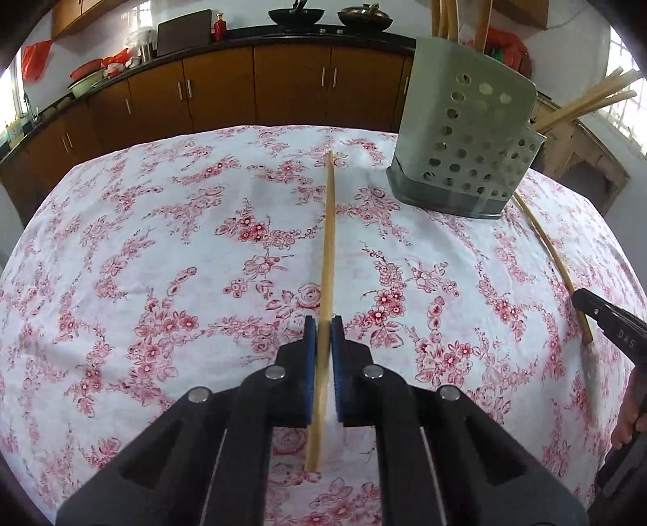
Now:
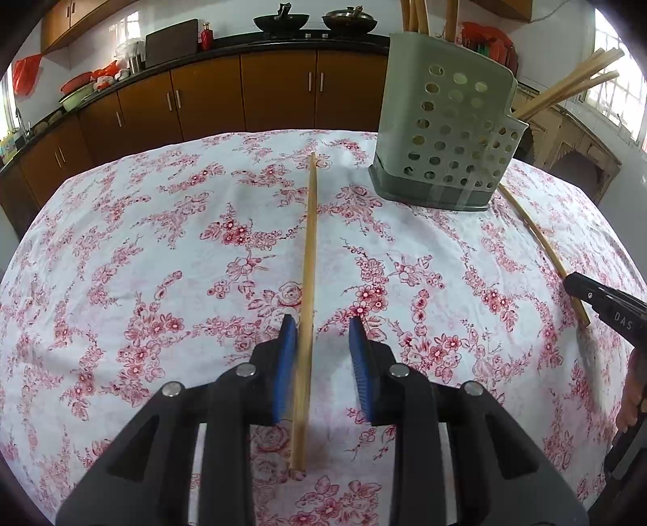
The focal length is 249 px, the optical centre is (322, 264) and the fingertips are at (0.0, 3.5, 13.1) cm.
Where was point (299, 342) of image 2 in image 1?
[318, 345]
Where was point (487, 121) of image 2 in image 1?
[507, 131]
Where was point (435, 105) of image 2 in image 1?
[459, 113]
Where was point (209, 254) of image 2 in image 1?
[225, 251]
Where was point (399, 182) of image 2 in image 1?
[418, 186]
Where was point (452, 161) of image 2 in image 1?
[471, 169]
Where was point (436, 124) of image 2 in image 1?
[459, 132]
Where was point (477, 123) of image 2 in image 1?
[498, 133]
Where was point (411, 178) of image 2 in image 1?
[430, 184]
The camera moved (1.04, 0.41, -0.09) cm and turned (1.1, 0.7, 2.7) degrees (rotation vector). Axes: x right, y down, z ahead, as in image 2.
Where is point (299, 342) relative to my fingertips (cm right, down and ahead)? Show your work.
Match in image 1: (318, 345)
Lens distortion: small
Corrected for the turn = (318, 345) rotated by (-1.1, -0.7, -2.7) degrees = (319, 351)
Disparity in x = 319 - 299 = 20 px
Pixels from centre = 319 - 322 = -3 px
Depth = (focal length · move right - pixels from centre · move ahead) / disparity = (249 · 1.04 - (-3) · (-0.09)) / 20 = (258.96 - 0.27) / 20 = 258.69 / 20 = 12.9 cm
Right of the camera ≈ -1.3 cm
Down from the camera ≈ 4.2 cm
Offset = (right, down, depth) - fingertips = (-1.3, 4.2, 12.9) - (0.0, 3.5, 13.1) = (-1.3, 0.7, -0.2) cm
Is that point where the fingertips would close? yes
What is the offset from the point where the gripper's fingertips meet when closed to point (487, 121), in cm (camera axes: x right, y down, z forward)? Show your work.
Match in image 1: (507, 131)
Lens distortion: too large to triangulate
Estimated depth ≈ 13.7 cm
Right of the camera ≈ 12.8 cm
Down from the camera ≈ -11.1 cm
Offset = (right, down, depth) - fingertips = (12.8, -11.1, 13.7) - (0.0, 3.5, 13.1) = (12.8, -14.6, 0.6) cm
Is that point where the fingertips would close? no
